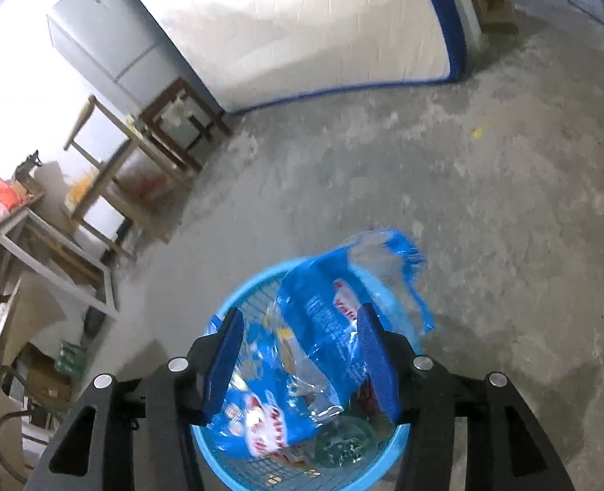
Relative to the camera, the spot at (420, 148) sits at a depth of 0.57 meters.
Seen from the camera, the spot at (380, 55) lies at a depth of 0.70 meters.
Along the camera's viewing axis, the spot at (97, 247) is 1.46 meters out.
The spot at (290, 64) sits 0.95 meters from the camera.
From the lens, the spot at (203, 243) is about 0.86 meters away.
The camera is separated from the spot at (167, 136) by 1.12 meters.
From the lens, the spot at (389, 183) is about 0.56 meters away.
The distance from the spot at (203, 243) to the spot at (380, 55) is 0.87 meters.
